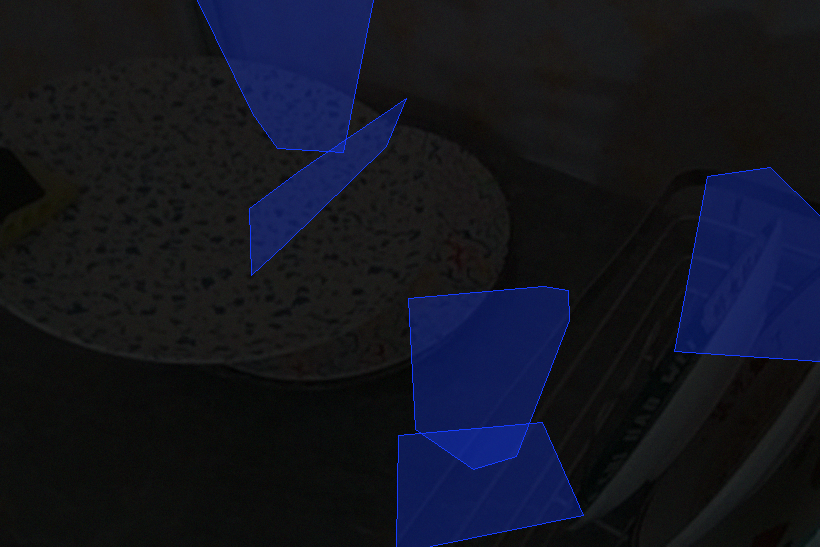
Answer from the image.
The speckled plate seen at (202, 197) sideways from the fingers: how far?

9.5 cm to the left

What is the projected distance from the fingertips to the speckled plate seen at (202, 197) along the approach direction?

37.3 cm

